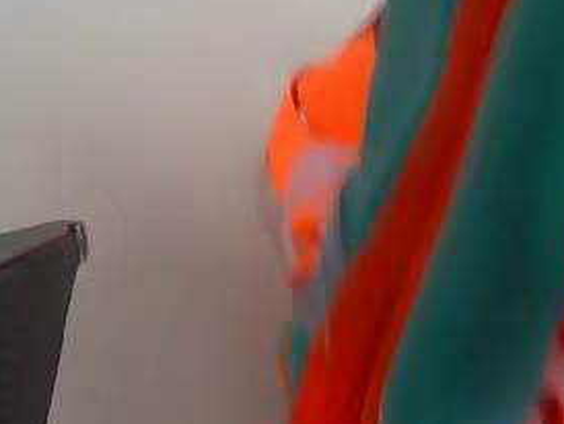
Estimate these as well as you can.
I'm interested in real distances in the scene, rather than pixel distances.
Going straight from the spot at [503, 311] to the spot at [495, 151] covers 0.7 inches.
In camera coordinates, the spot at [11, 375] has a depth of 3.1 inches.
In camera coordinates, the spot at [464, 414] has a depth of 3.6 inches.
